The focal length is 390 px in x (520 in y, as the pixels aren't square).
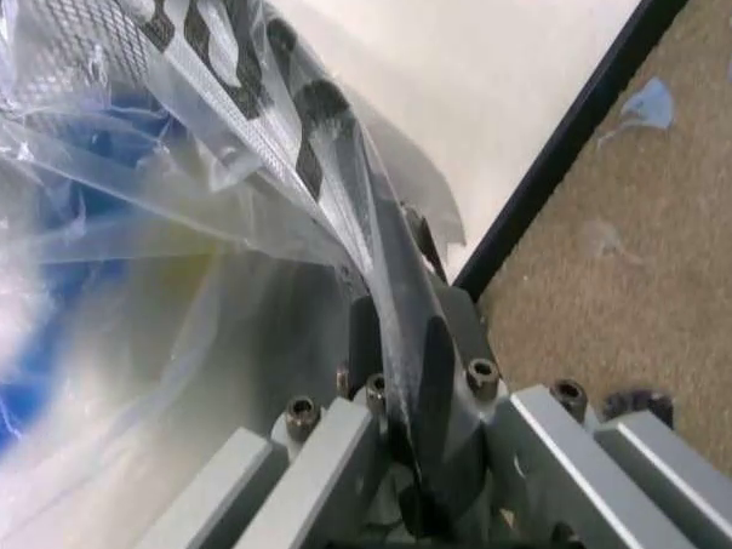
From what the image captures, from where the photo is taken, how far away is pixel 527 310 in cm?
49.6

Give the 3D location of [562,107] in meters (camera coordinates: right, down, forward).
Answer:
(0.228, -0.145, 0.458)

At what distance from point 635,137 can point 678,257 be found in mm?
116

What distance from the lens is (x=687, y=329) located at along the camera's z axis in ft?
1.23

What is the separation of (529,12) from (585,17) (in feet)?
0.25

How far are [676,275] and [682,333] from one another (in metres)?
0.04

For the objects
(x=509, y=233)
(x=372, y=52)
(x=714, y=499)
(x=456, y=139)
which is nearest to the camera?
(x=714, y=499)

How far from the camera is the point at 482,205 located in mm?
484

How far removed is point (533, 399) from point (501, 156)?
0.41m

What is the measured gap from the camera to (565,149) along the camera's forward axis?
47.8 cm

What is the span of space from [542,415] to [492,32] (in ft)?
1.24

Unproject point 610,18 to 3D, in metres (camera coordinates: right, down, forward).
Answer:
(0.263, -0.206, 0.426)

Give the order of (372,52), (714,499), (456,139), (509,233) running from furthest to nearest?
(509,233) → (456,139) → (372,52) → (714,499)

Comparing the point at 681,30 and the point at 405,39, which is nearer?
the point at 405,39

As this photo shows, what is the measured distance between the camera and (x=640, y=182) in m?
0.43

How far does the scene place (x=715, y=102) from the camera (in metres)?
0.40

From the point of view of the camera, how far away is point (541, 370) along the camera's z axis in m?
0.47

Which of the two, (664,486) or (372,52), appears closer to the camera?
(664,486)

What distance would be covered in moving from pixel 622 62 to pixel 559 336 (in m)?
0.24

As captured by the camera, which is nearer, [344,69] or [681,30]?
[344,69]

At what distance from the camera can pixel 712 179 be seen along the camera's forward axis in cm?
38.6

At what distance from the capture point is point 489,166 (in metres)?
0.46

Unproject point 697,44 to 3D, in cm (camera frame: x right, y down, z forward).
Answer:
(35.2, -18.3, 42.2)
